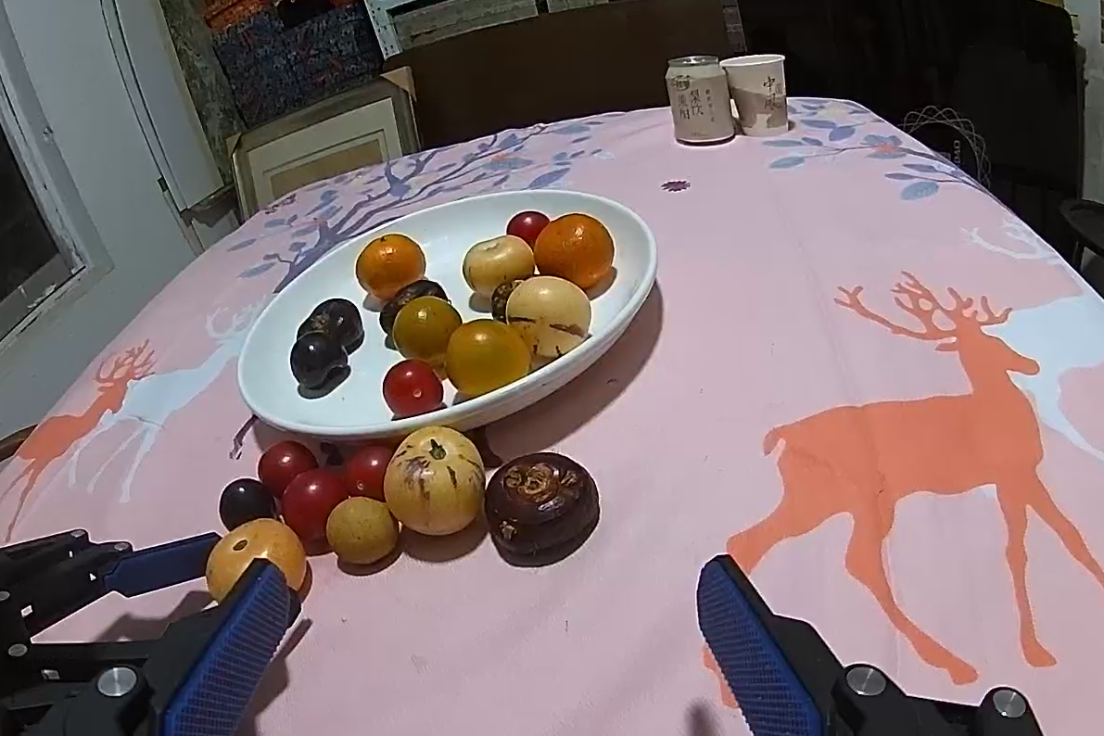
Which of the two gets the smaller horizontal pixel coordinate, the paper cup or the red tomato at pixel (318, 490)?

The red tomato

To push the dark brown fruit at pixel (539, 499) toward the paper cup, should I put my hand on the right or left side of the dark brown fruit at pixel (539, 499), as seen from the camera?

Left

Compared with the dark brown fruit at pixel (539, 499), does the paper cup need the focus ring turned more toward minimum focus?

No

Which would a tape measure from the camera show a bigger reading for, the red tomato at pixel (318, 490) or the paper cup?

The paper cup

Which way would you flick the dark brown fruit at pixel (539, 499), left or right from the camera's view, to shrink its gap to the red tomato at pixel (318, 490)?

Left

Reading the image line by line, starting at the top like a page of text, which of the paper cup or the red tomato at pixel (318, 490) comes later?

The red tomato

